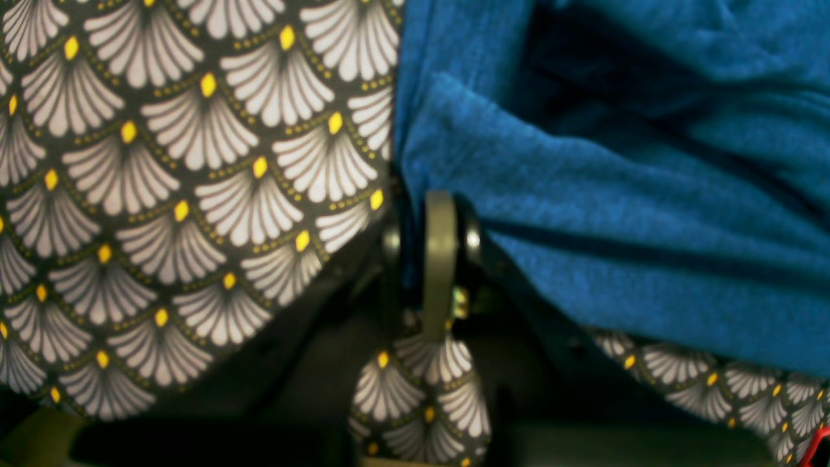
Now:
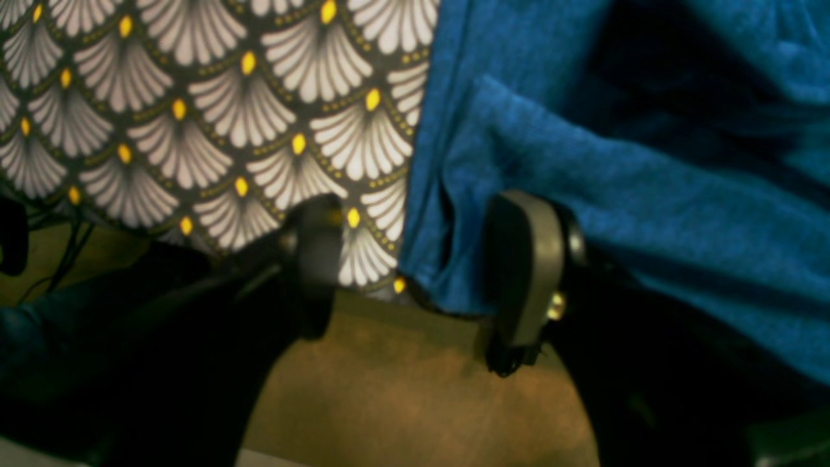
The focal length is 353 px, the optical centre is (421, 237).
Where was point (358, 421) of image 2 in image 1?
out of view
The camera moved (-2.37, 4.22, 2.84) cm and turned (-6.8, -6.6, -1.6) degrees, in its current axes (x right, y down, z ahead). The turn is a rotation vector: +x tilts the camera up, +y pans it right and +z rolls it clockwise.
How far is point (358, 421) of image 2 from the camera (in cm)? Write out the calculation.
In image 1: out of view, so can't triangulate
Estimated depth ≈ 92.0 cm
